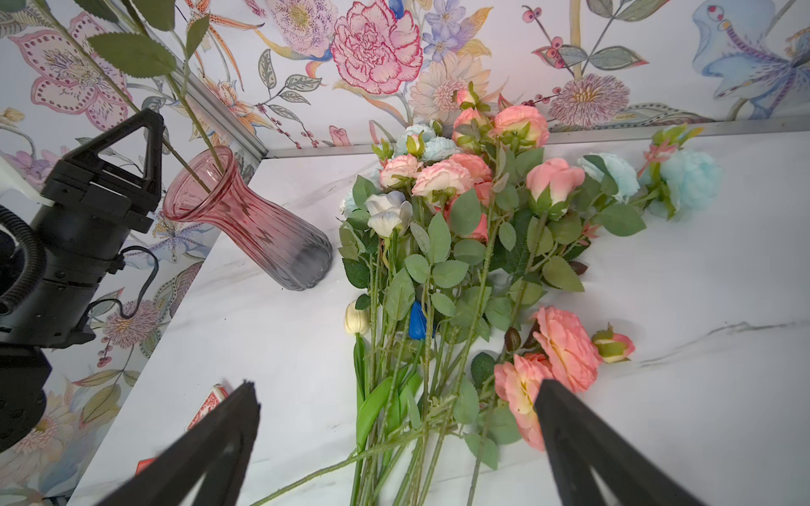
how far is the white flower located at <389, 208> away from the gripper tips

approximately 27.4cm

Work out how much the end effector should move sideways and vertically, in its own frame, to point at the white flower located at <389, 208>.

1.1cm left, 3.4cm down

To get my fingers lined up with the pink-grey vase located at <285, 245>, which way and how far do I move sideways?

15.6cm left

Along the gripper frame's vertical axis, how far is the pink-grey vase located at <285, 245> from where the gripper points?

9.0cm down

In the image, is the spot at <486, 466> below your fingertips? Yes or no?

yes

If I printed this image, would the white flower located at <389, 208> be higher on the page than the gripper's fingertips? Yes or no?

yes

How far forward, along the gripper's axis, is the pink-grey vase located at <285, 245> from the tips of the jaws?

approximately 28.6cm

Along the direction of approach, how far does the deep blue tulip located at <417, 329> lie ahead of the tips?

approximately 19.1cm

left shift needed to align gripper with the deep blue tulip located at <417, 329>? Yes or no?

no

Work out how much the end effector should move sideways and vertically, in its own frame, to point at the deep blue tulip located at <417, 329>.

2.4cm right, 14.4cm down

